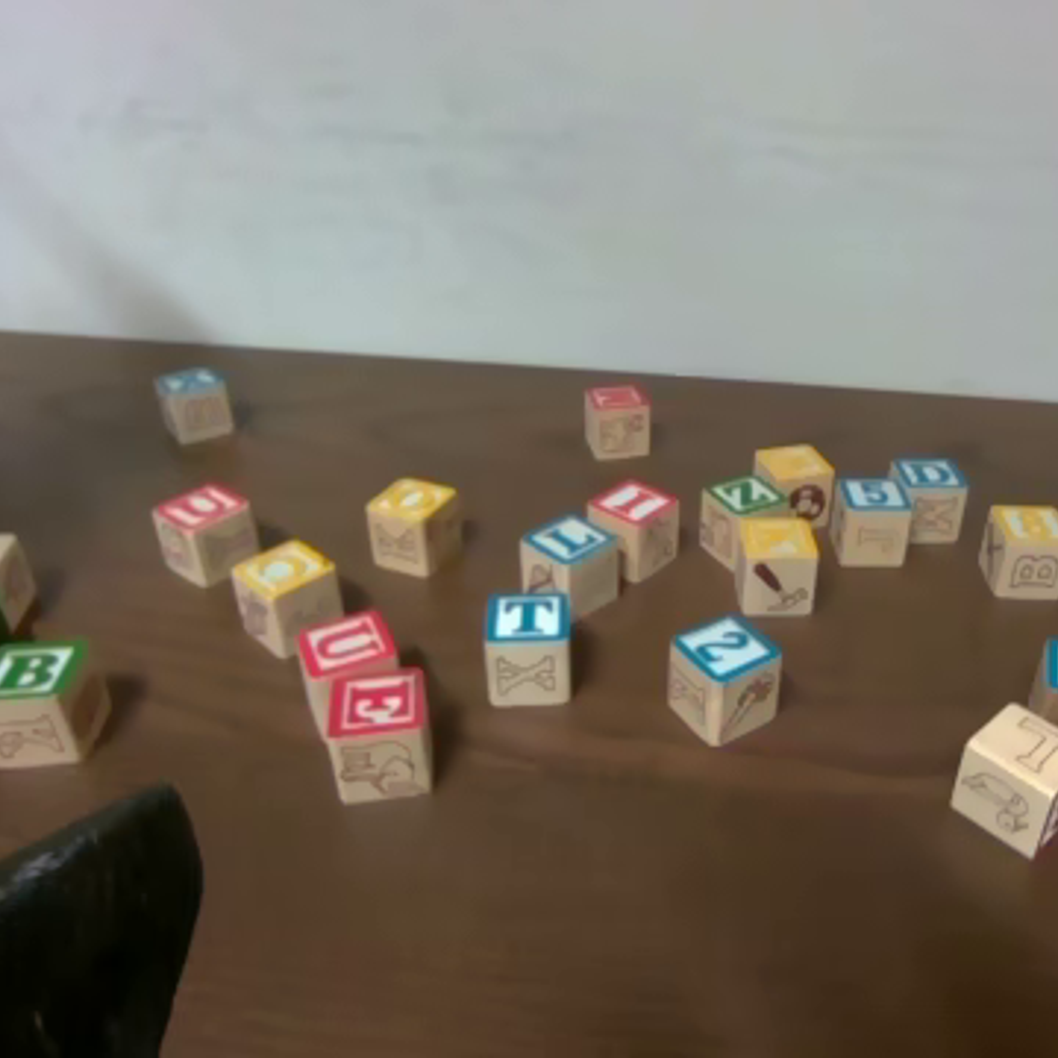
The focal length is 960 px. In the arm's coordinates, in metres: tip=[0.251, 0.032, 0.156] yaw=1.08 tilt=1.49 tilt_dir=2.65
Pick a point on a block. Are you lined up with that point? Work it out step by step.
Block: pixel (1024, 759)
Spot straight below the gripper: below the image
Error right in the image: about 0.111 m
Error up in the image: about 0.160 m
Image right, in the arm's axes = (cos(yaw), sin(yaw)) = (cos(1.08), sin(1.08)) = (0.471, 0.882)
Image up, in the arm's axes = (-sin(yaw), cos(yaw)) = (-0.882, 0.471)
Move = error right * image right + error up * image up = 0.111 * (0.471, 0.882) + 0.160 * (-0.882, 0.471) = (-0.089, 0.173) m
Goal = tip + move = (0.251, 0.032) + (-0.089, 0.173) = (0.162, 0.205) m
Length of the move = sqrt((-0.089)^2 + 0.173^2) = 0.195 m
Lined up (within 0.02 m)? 0.195 >= 0.02, so no
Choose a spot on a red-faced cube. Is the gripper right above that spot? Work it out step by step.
Red-faced cube: pixel (633, 512)
Spot straight below the gripper: below the image
Error right in the image: about -0.018 m
Error up in the image: about 0.299 m
Image right, in the arm's axes = (cos(yaw), sin(yaw)) = (cos(1.08), sin(1.08)) = (0.471, 0.882)
Image up, in the arm's axes = (-sin(yaw), cos(yaw)) = (-0.882, 0.471)
Move = error right * image right + error up * image up = -0.018 * (0.471, 0.882) + 0.299 * (-0.882, 0.471) = (-0.272, 0.125) m
Goal = tip + move = (0.251, 0.032) + (-0.272, 0.125) = (-0.021, 0.157) m
Length of the move = sqrt((-0.272)^2 + 0.125^2) = 0.299 m
Lined up (within 0.02 m)? 0.299 >= 0.02, so no
